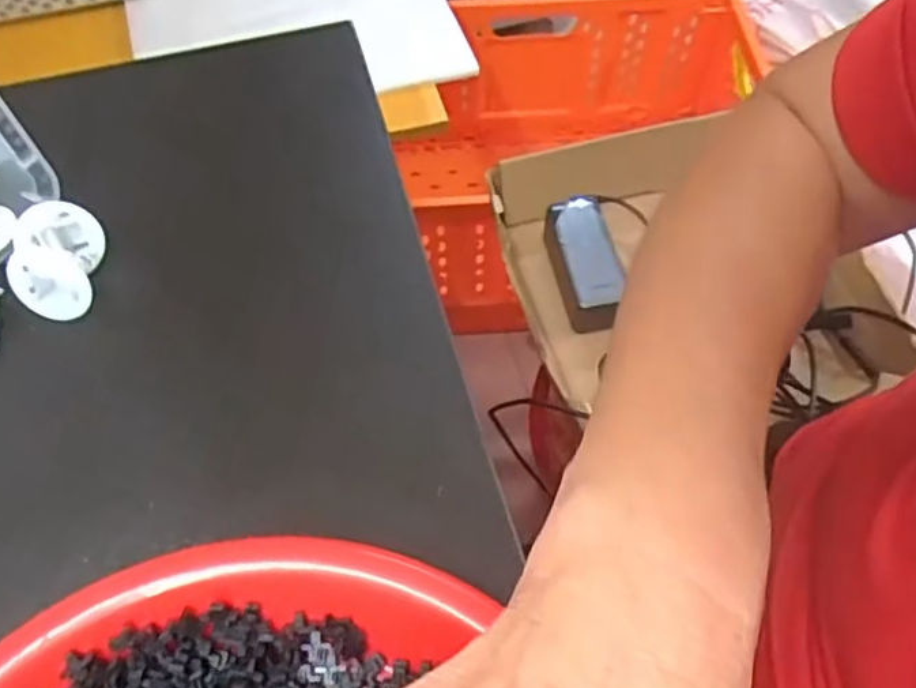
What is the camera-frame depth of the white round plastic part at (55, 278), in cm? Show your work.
Opposite edges: (8, 282), (91, 282)
True size parallel to the image plane ≈ 3.4 cm
Size in pixels = 91 − 8 = 83 px
Focal length ≈ 790 px
Depth = focal length × true size / size in pixels = 790 × 3.4 / 83 = 32.4 cm
